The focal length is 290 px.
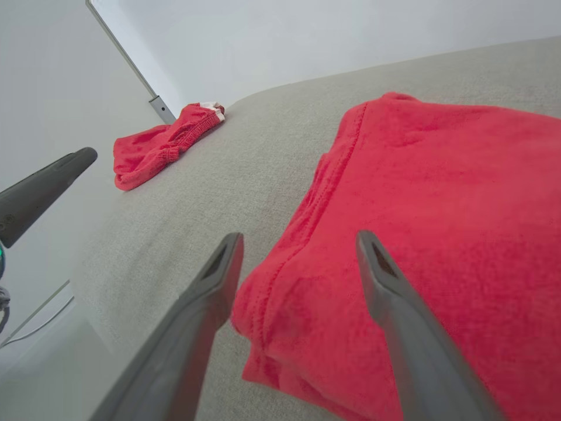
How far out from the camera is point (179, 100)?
1168 millimetres

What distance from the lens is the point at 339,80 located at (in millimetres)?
396

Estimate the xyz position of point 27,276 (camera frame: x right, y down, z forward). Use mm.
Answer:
(-800, 209, 949)

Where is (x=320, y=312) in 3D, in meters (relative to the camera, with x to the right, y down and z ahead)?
(0.018, 0.045, 0.122)

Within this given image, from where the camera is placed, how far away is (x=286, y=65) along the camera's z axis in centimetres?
73.7

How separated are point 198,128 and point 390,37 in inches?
15.42

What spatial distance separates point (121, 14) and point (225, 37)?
45.7 centimetres

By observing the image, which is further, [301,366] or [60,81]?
[60,81]

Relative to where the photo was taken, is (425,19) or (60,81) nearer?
(425,19)

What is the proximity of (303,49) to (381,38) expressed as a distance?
0.193 meters

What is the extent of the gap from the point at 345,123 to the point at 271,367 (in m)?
0.159

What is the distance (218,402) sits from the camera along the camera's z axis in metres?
0.159

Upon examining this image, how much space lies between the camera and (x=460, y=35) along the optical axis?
46.0 centimetres

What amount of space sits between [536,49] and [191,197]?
36.5 cm

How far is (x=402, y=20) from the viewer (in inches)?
19.91

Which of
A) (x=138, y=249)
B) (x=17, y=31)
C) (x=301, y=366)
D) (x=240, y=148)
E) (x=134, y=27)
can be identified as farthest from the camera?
(x=134, y=27)

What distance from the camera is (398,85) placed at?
291 millimetres

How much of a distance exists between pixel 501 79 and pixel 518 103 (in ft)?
0.155

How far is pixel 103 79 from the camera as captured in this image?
3.346 ft

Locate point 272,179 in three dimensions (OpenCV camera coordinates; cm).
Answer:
(-0.6, -2.9, 27.3)

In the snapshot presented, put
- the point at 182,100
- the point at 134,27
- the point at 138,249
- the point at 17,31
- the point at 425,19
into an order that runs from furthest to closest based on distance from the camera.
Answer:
the point at 182,100, the point at 134,27, the point at 17,31, the point at 425,19, the point at 138,249

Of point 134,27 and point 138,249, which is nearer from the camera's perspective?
point 138,249

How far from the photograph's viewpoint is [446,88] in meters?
0.243
